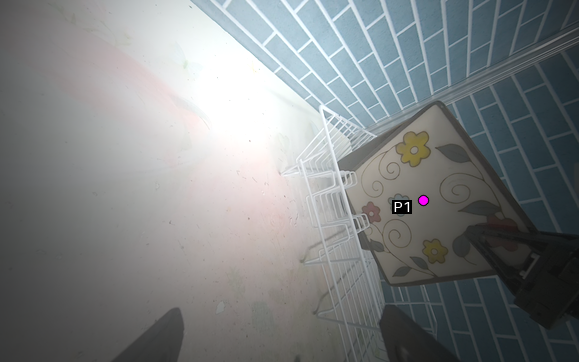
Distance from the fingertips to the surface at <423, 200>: 0.333 m.
